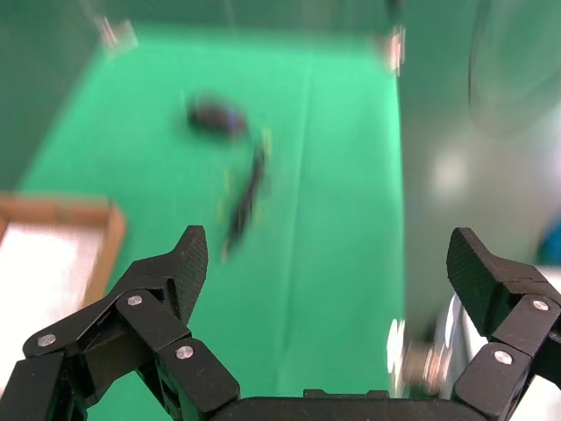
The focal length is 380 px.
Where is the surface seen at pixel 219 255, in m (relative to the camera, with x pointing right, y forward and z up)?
(-0.075, 0.478, -0.056)

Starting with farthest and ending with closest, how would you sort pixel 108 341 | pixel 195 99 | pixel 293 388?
1. pixel 195 99
2. pixel 293 388
3. pixel 108 341

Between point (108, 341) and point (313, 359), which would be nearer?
point (108, 341)

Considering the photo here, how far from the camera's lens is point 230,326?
0.435m

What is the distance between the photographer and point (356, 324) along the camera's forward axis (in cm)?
42.8

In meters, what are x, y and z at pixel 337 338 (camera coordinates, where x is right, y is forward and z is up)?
(0.063, 0.421, -0.143)

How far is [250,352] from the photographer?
0.420m

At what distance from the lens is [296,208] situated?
0.507 meters

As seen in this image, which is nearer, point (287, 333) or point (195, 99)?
point (287, 333)

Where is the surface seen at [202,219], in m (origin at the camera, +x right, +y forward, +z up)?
(-0.101, 0.503, -0.012)

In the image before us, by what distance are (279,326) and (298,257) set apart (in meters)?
0.087

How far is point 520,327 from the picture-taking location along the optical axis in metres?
0.092

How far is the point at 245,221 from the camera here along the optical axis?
500mm

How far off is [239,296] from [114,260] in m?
0.165

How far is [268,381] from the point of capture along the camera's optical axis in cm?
40.2

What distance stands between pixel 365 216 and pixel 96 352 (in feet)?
1.407

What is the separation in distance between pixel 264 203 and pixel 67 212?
247 millimetres

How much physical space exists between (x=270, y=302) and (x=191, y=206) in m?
0.166

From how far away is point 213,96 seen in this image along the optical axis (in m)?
0.620

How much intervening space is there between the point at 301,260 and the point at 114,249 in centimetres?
23.0

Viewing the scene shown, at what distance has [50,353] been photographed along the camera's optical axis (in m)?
0.092

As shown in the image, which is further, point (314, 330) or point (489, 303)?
point (314, 330)

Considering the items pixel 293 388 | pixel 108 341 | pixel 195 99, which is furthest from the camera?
pixel 195 99
